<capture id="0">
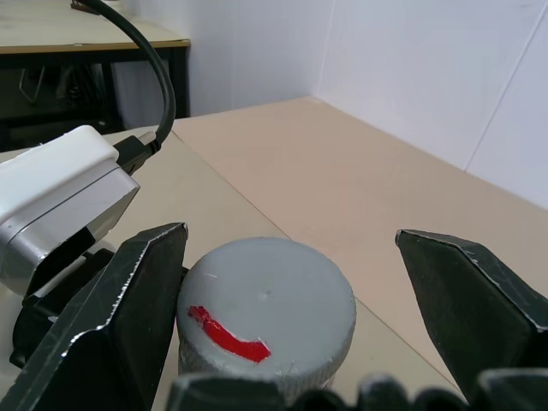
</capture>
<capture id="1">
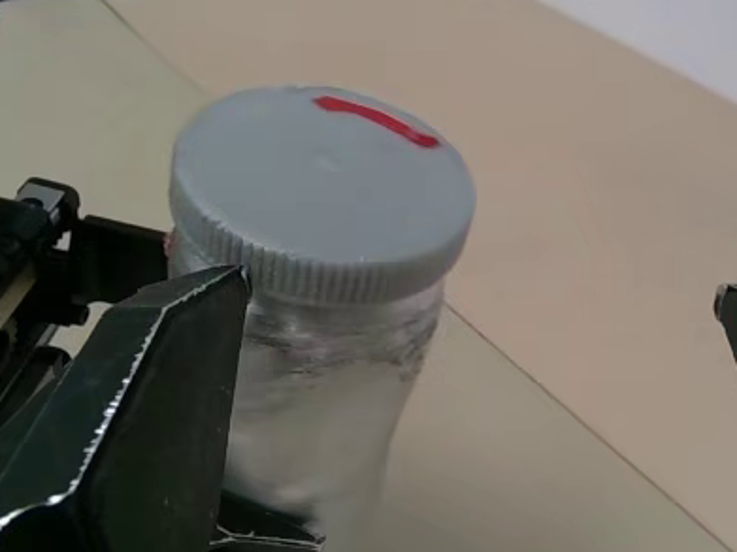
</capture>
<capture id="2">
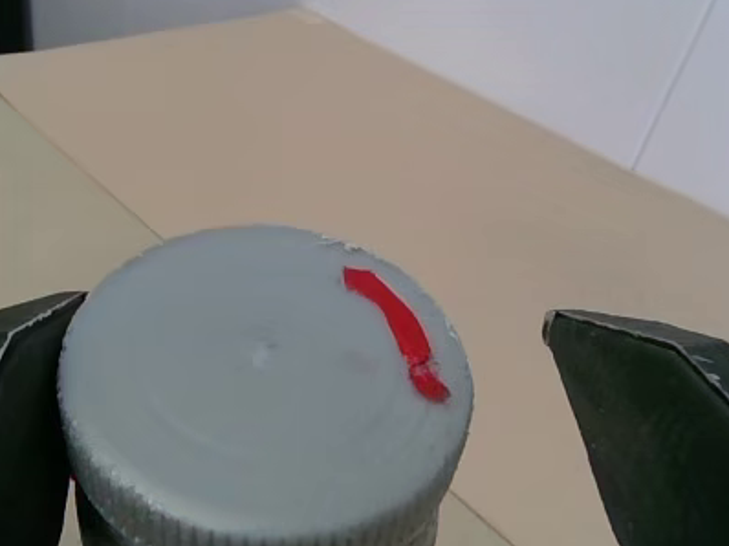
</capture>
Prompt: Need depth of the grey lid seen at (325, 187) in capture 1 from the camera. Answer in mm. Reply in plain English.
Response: Roughly 118mm.

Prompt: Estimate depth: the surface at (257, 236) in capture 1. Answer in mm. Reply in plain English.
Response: Maybe 110mm.

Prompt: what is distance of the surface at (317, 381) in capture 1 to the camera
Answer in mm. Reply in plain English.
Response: I'd say 122mm.

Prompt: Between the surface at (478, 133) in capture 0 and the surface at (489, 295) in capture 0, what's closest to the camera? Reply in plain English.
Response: The surface at (489, 295) in capture 0 sits closer.

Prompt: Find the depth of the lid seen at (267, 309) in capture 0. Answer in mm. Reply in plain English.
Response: The depth is 84mm.

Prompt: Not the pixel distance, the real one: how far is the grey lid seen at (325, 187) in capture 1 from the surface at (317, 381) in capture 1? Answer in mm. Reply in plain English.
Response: They're about 32mm apart.

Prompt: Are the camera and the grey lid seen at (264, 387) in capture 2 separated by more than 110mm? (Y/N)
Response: N

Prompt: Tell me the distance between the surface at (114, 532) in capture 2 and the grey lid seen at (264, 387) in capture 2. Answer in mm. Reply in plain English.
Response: They're about 21mm apart.

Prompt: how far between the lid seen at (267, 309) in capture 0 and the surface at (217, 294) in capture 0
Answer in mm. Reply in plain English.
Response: approx 14mm

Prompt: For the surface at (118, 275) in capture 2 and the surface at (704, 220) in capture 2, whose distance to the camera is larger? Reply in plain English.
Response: The surface at (704, 220) in capture 2.

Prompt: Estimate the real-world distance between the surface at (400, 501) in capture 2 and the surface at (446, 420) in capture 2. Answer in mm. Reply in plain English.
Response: Straight line: 12mm.

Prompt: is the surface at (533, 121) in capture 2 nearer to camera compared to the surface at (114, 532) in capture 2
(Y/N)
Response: N

